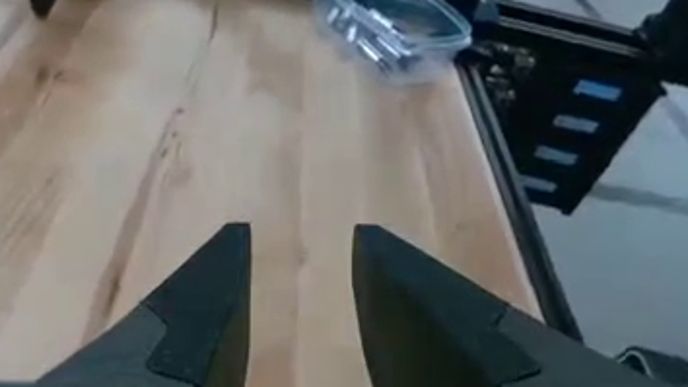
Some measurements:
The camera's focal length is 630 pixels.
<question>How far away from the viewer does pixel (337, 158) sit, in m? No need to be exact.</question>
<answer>That's 0.44 metres.</answer>
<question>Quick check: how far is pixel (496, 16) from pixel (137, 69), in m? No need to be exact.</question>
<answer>Around 0.36 metres, point to point.</answer>
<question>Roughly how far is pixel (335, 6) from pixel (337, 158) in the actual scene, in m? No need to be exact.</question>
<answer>It comes to 0.17 metres.</answer>
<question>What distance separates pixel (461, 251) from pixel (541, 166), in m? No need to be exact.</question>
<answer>roughly 0.38 metres</answer>
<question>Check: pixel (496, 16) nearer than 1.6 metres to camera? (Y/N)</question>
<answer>Y.</answer>
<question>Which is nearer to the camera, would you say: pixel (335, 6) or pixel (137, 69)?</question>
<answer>Closer: pixel (137, 69)</answer>
